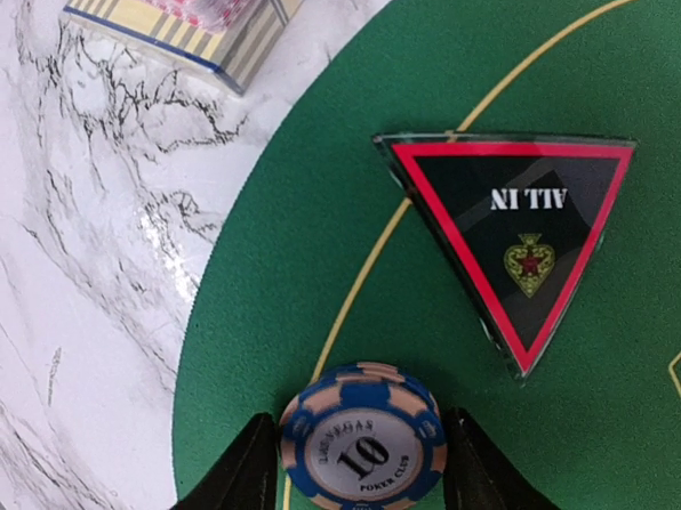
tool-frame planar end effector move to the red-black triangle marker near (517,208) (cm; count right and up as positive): +3.4, +5.7
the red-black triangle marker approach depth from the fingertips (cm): 1.4
